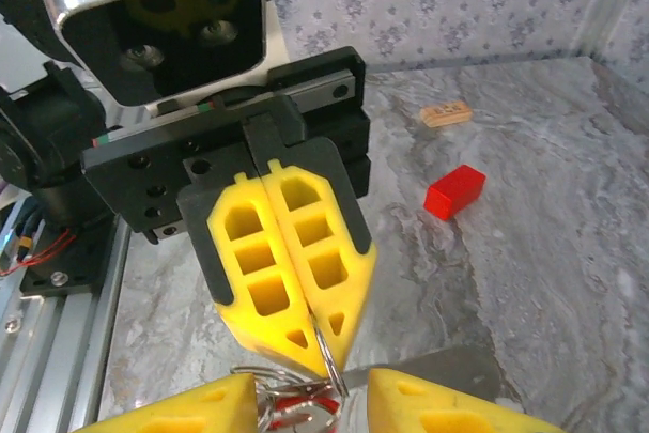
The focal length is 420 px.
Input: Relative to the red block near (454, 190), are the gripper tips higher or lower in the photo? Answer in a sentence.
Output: In the photo, the gripper tips appear lower than the red block near (454, 190).
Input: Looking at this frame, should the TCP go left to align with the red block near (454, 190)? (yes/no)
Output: No.
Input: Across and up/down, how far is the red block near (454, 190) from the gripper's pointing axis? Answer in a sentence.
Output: The alignment correction needed for the red block near (454, 190) in the end effector's frame is 14.6 centimeters right and 6.7 centimeters down.
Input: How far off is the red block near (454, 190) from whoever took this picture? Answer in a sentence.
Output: Measured from the camera, the red block near (454, 190) is 41.6 centimeters away.
